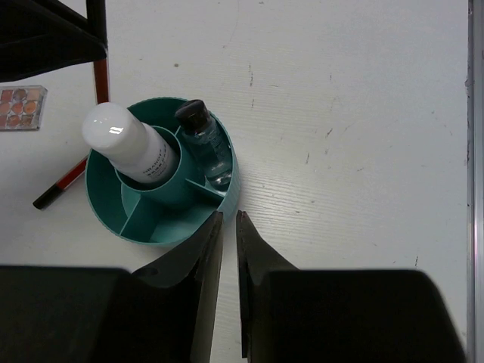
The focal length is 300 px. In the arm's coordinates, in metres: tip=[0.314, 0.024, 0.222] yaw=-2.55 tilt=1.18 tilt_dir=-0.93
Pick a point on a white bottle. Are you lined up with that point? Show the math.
White bottle: at (133, 147)
Spot straight below the gripper: (254, 250)
Gap right in the picture ≈ -0.076 m
Gap up in the picture ≈ 0.058 m
Picture right, in the arm's axes = (cos(yaw), sin(yaw)) = (cos(-2.55), sin(-2.55)) = (-0.830, -0.558)
Picture up, in the arm's axes = (-sin(yaw), cos(yaw)) = (0.558, -0.830)
Move = gap right × picture right + gap up × picture up = -0.076 × (-0.830, -0.558) + 0.058 × (0.558, -0.830) = (0.095, -0.006) m
Goal = tip + move = (0.314, 0.024) + (0.095, -0.006) = (0.409, 0.018) m
Length of the move = √(0.095² + (-0.006)²) = 0.095 m
Lined up (within 0.02 m)? 0.095 ≥ 0.02, so no
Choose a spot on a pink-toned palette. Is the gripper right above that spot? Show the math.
Pink-toned palette: at (20, 102)
Spot straight below the gripper: (254, 250)
Gap right in the picture ≈ -0.338 m
Gap up in the picture ≈ 0.205 m
Picture right, in the arm's axes = (cos(yaw), sin(yaw)) = (cos(-2.55), sin(-2.55)) = (-0.830, -0.558)
Picture up, in the arm's axes = (-sin(yaw), cos(yaw)) = (0.558, -0.830)
Move = gap right × picture right + gap up × picture up = -0.338 × (-0.830, -0.558) + 0.205 × (0.558, -0.830) = (0.395, 0.018) m
Goal = tip + move = (0.314, 0.024) + (0.395, 0.018) = (0.709, 0.042) m
Length of the move = √(0.395² + 0.018²) = 0.395 m
Lined up (within 0.02 m)? 0.395 ≥ 0.02, so no
